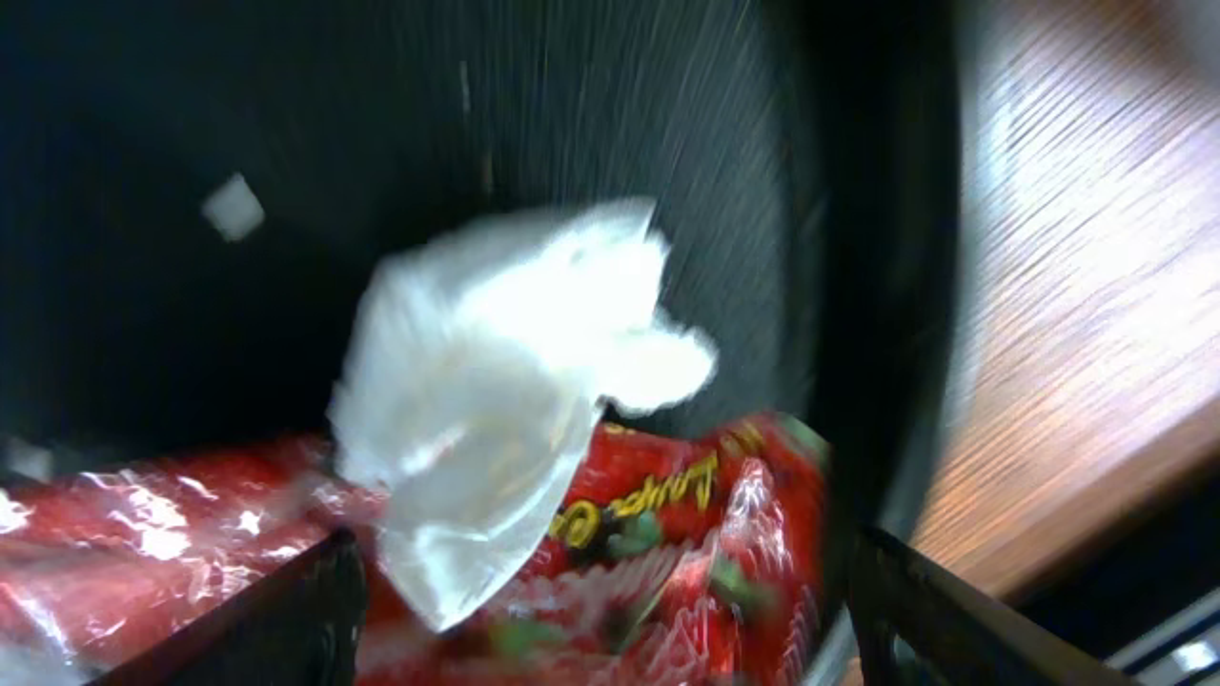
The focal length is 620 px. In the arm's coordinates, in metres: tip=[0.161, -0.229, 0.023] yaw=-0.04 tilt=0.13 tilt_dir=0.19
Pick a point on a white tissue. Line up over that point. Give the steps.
White tissue: at (498, 420)
Where the gripper would land: (601, 536)
Error right in the picture ~ -0.015 m
Error up in the picture ~ 0.022 m
Picture right, in the arm's axes = (cos(yaw), sin(yaw)) = (cos(-0.04), sin(-0.04)) = (0.999, -0.040)
Picture up, in the arm's axes = (-sin(yaw), cos(yaw)) = (0.040, 0.999)
Move = error right * picture right + error up * picture up = -0.015 * (0.999, -0.040) + 0.022 * (0.040, 0.999) = (-0.014, 0.023) m
Target = tip + move = (0.161, -0.229) + (-0.014, 0.023) = (0.147, -0.206) m
Length of the move = sqrt((-0.014)**2 + 0.023**2) = 0.027 m
Already lined up (within 0.02 m)? 0.027 >= 0.02, so no
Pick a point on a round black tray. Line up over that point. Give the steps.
Round black tray: at (286, 115)
Where the gripper would land: (601, 536)
Error right in the picture ~ -0.045 m
Error up in the picture ~ 0.063 m
Picture right, in the arm's axes = (cos(yaw), sin(yaw)) = (cos(-0.04), sin(-0.04)) = (0.999, -0.040)
Picture up, in the arm's axes = (-sin(yaw), cos(yaw)) = (0.040, 0.999)
Move = error right * picture right + error up * picture up = -0.045 * (0.999, -0.040) + 0.063 * (0.040, 0.999) = (-0.042, 0.065) m
Target = tip + move = (0.161, -0.229) + (-0.042, 0.065) = (0.119, -0.164) m
Length of the move = sqrt((-0.042)**2 + 0.065**2) = 0.077 m
Already lined up (within 0.02 m)? 0.077 >= 0.02, so no
